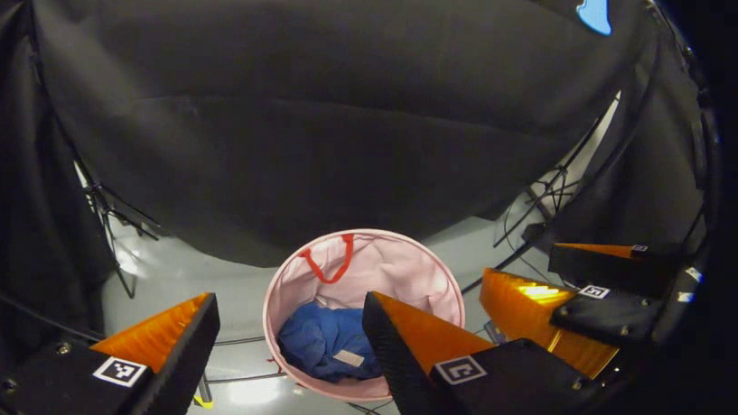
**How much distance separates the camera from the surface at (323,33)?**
408 mm

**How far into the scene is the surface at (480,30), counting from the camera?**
433 mm

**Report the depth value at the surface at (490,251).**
1246 mm

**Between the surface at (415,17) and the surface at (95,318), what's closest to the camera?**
the surface at (415,17)

